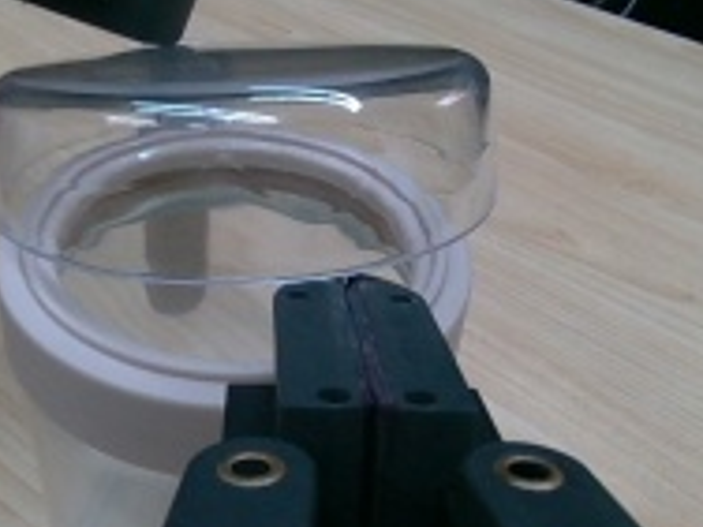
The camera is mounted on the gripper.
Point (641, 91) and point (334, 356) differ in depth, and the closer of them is point (334, 356).
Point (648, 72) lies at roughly 18 inches from the camera.
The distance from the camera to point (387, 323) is 4 inches.
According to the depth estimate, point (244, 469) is 3 inches from the camera.
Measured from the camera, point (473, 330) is 10 inches away.
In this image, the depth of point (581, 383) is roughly 10 inches.
